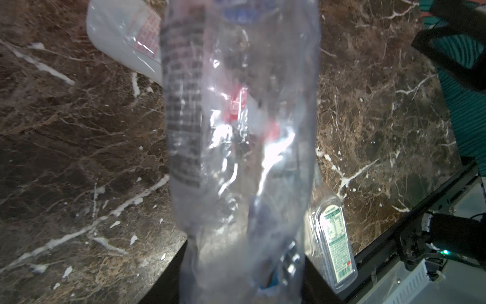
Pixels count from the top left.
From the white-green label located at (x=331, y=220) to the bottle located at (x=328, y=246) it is 26mm.
